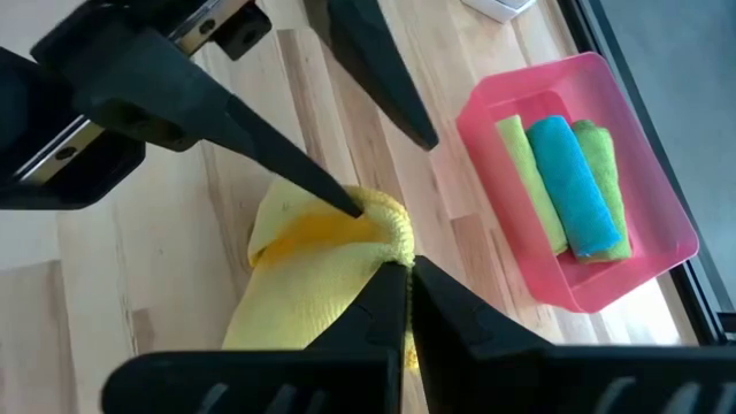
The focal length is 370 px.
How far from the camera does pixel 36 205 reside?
5.22 inches

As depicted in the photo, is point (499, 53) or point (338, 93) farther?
point (499, 53)

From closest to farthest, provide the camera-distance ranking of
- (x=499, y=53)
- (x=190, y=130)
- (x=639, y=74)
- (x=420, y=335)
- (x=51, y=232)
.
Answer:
(x=420, y=335)
(x=190, y=130)
(x=51, y=232)
(x=499, y=53)
(x=639, y=74)

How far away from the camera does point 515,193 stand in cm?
37.5

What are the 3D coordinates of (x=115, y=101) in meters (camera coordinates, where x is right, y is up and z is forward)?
(-0.073, 0.030, 0.106)

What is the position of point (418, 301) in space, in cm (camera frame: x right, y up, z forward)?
(1.1, -2.2, 8.7)

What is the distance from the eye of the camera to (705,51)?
2046mm

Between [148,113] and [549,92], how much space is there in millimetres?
494

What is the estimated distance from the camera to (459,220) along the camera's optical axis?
41.0 centimetres

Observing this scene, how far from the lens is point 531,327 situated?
40.0 centimetres

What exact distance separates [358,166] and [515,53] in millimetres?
278

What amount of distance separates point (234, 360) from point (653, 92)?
2404mm

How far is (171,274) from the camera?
32.4 cm

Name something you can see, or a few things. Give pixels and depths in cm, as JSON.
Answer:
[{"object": "teal roll", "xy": [569, 185], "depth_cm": 39.3}]

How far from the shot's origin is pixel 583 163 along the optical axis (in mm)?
392

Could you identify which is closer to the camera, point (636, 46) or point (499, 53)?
point (499, 53)

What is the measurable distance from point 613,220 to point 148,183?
46.5 cm

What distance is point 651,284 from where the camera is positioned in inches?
18.02
